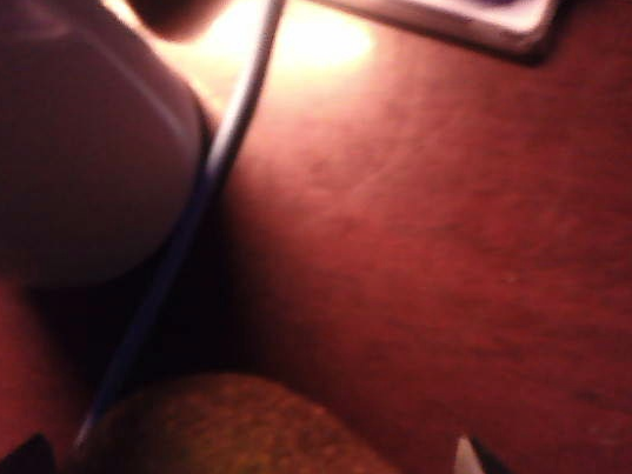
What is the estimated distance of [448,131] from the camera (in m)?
0.107

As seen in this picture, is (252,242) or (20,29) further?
(252,242)

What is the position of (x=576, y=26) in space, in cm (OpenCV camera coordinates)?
(5.0, -4.1, 10.4)

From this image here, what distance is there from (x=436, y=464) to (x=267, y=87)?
84 millimetres

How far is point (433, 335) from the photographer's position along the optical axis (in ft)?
0.340

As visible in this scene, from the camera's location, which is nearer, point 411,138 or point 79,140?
point 79,140

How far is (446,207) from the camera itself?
10.6 centimetres

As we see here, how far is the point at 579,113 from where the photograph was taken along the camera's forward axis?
0.102m

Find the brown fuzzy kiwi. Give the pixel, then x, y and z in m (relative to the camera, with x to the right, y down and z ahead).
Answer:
(259, 448), at (-0.011, 0.042, 0.106)

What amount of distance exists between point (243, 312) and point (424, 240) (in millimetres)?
40

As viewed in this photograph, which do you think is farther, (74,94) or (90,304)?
(90,304)

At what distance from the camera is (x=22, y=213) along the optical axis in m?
0.084

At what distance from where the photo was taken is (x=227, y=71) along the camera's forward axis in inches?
4.68

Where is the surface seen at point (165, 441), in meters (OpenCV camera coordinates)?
(-0.031, 0.042, 0.110)

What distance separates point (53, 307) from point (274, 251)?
0.179ft

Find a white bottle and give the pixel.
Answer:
(35, 126)

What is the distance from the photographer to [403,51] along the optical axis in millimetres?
111

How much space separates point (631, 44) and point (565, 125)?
0.063 feet

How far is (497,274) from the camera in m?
0.102
